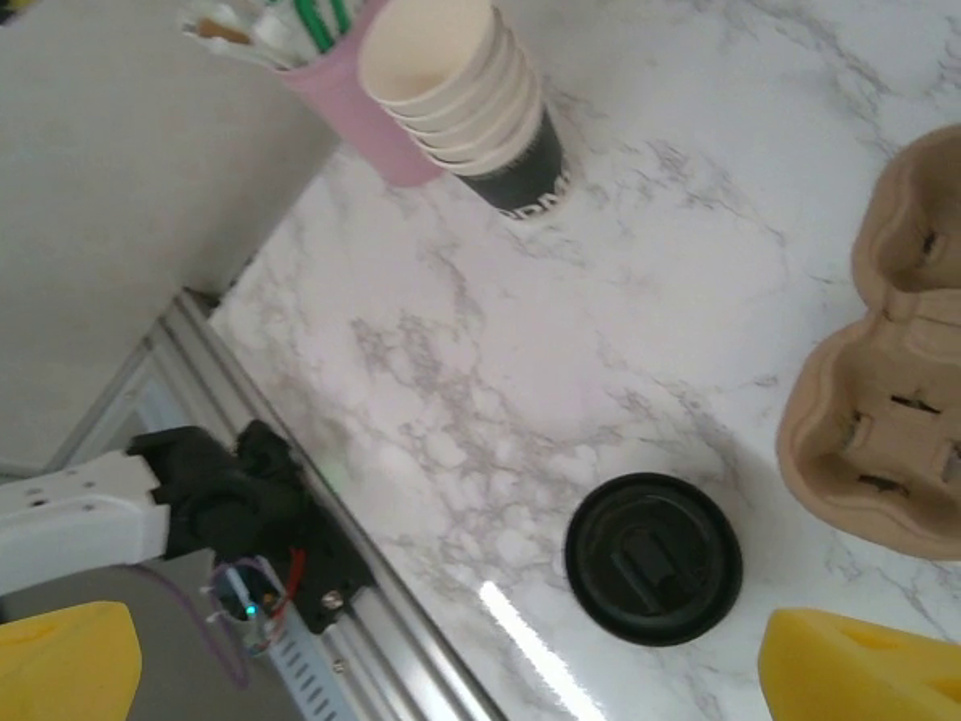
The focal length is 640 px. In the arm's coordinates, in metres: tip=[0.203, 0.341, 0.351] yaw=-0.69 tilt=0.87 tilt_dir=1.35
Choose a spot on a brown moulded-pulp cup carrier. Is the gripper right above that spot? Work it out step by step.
Brown moulded-pulp cup carrier: pixel (897, 418)
Where the gripper would land: (698, 616)
Offset right in the image ≈ 0.103 m
Offset up in the image ≈ 0.098 m
Image right, in the arm's axes = (cos(yaw), sin(yaw)) = (cos(-0.69), sin(-0.69)) = (0.771, -0.637)
Image up, in the arm's axes = (-sin(yaw), cos(yaw)) = (0.637, 0.771)
Move = offset right * image right + offset up * image up = 0.103 * (0.771, -0.637) + 0.098 * (0.637, 0.771) = (0.142, 0.010) m
New position = tip + move = (0.203, 0.341) + (0.142, 0.010) = (0.345, 0.351) m
Length of the move = sqrt(0.142^2 + 0.010^2) = 0.142 m
Lined up (within 0.02 m)? 0.142 >= 0.02, so no
